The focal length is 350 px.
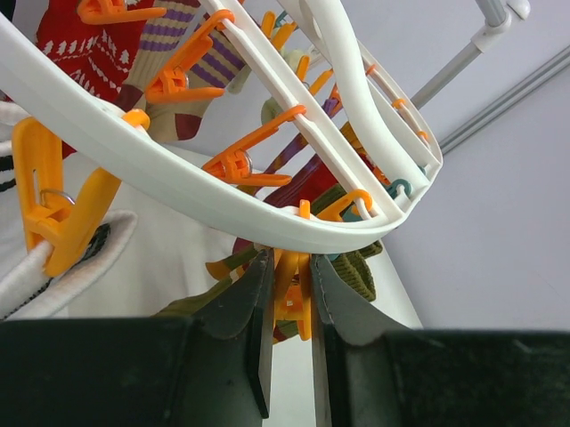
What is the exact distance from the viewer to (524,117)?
73.3 centimetres

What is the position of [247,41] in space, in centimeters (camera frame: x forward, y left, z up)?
(14.0, 1.2, 6.7)

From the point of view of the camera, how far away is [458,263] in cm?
80.8

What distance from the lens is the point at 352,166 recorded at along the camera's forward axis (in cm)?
14.8

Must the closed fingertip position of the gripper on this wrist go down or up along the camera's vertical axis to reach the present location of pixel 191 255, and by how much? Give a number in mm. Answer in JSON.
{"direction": "down", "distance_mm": 64}

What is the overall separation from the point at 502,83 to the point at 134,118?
2.926 feet

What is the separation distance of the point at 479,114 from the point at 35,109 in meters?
0.923

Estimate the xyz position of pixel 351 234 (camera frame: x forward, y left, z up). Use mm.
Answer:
(117, -26, -11)

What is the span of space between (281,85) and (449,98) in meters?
0.727

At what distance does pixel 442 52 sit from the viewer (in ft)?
2.012

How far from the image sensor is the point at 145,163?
0.079m

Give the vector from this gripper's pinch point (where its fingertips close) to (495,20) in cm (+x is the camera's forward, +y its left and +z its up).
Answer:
(20.4, -23.7, 21.6)

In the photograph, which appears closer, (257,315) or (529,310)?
(257,315)

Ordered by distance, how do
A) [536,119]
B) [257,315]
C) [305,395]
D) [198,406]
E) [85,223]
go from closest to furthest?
[198,406] → [257,315] → [85,223] → [305,395] → [536,119]

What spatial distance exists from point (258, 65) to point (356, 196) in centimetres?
6.8

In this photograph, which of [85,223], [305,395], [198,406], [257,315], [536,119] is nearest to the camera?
[198,406]

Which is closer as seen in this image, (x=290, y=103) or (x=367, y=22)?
(x=290, y=103)

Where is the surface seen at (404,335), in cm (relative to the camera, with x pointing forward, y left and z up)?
(2.8, -1.1, -1.1)

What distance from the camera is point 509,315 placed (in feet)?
2.340

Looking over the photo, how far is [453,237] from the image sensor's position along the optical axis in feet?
2.699

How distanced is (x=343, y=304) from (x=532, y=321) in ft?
2.730

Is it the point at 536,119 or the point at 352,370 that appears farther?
the point at 536,119

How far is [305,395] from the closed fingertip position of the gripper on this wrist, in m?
0.454

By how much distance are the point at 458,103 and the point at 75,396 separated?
88.9 cm

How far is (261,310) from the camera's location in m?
0.080

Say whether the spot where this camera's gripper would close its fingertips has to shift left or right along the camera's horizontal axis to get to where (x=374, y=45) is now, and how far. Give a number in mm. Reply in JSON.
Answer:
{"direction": "right", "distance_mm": 164}

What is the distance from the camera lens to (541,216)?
690 millimetres
